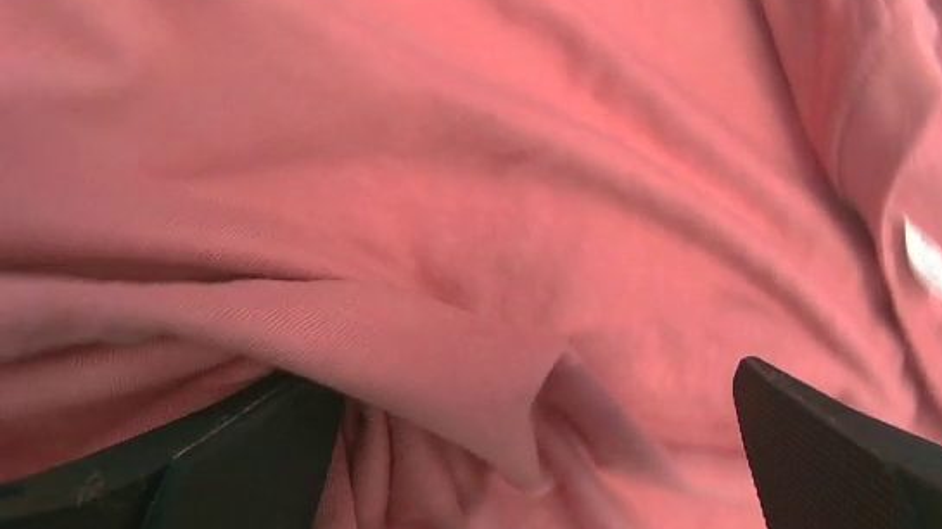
fingertips to the cloth near (496, 151), forward component along the tool axis only, in metres?
Answer:
The cloth near (496, 151) is 0.047 metres ahead.
Gripper pointing at the cloth near (496, 151) with under 0.049 metres of offset from its axis? Yes or no?
Answer:
yes
